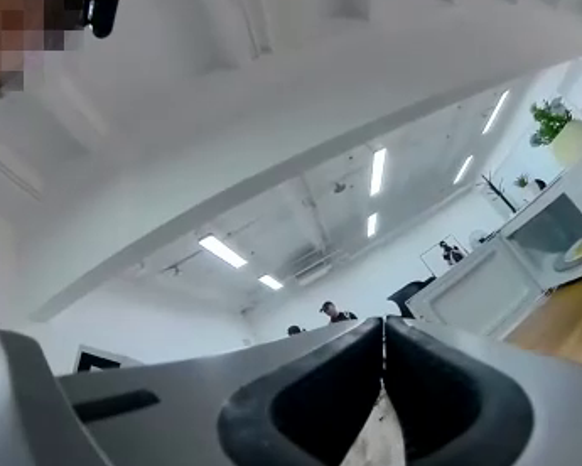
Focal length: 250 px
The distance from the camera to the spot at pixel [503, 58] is 164.7 centimetres.
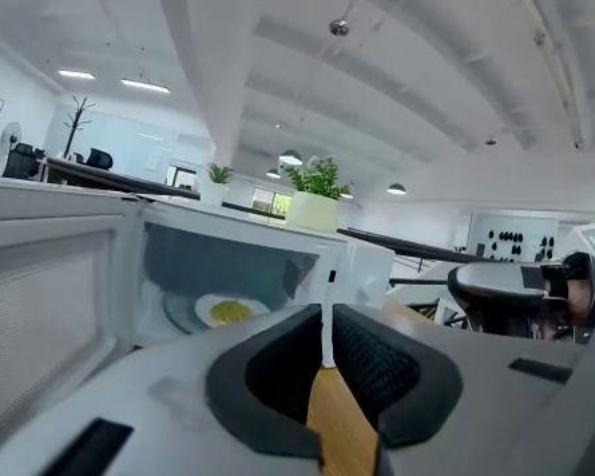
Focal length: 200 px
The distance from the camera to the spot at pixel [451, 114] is 281.5 centimetres.
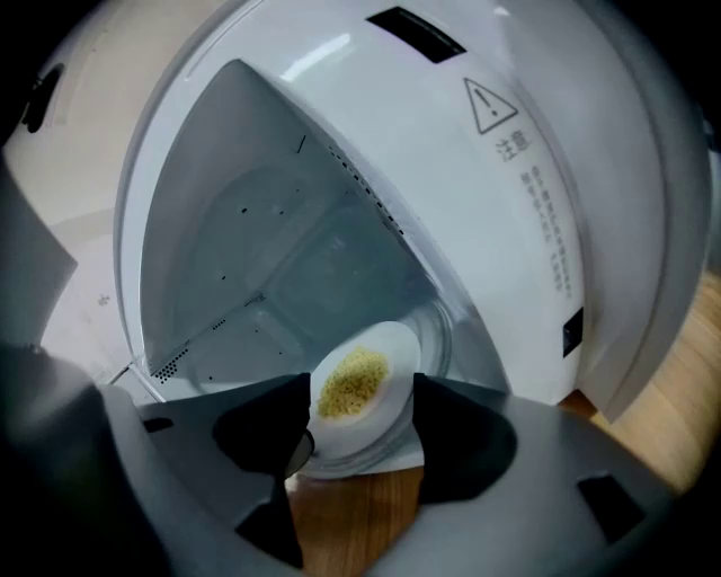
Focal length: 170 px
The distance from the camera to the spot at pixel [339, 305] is 33.2 centimetres.
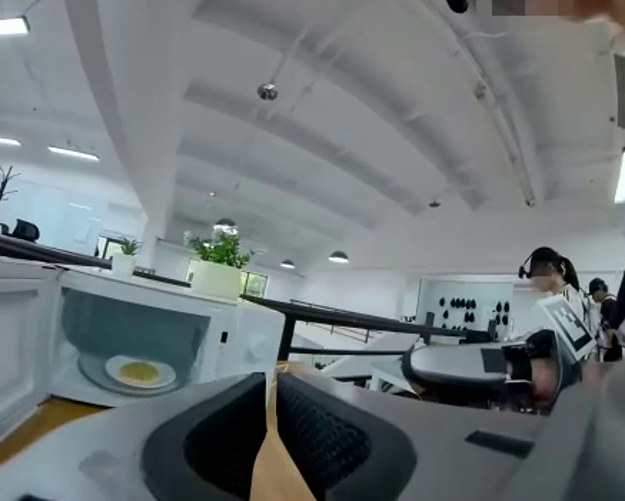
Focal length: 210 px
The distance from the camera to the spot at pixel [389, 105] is 266.0 centimetres.
